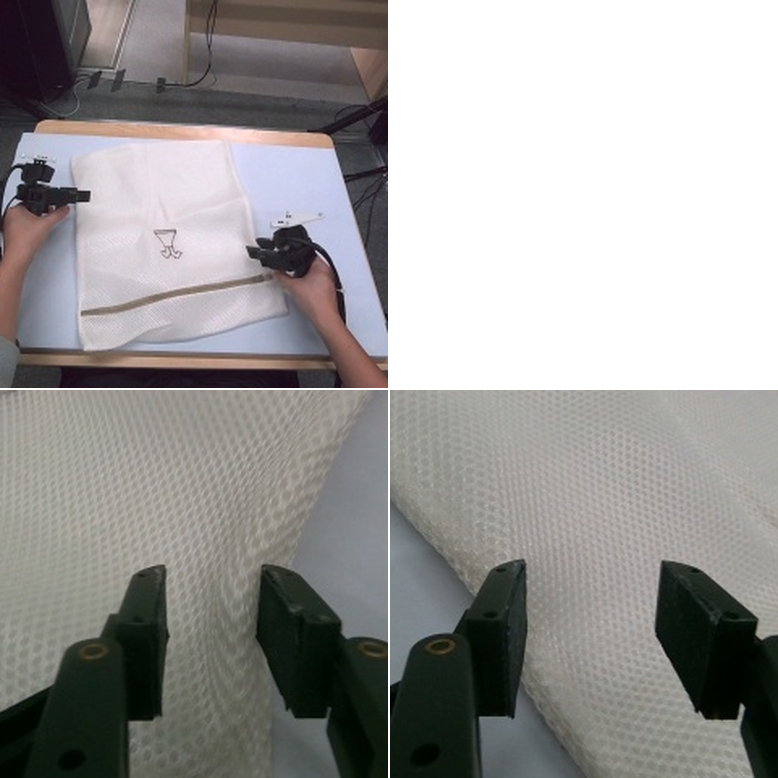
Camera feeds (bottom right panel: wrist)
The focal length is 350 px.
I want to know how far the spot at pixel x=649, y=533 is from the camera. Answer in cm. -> approx. 19.6 cm
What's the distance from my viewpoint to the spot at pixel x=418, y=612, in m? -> approx. 0.133 m
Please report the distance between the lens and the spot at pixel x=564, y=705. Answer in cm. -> approx. 13.9 cm
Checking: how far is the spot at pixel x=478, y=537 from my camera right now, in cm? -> approx. 15.3 cm
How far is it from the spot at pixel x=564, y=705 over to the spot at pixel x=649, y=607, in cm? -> approx. 6.5 cm
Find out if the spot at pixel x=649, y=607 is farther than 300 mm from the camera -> no
